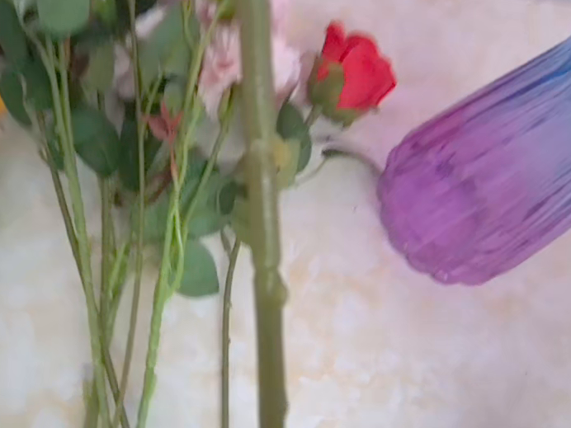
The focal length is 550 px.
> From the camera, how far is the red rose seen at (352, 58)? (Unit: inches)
14.6
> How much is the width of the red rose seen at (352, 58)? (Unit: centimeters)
5.3
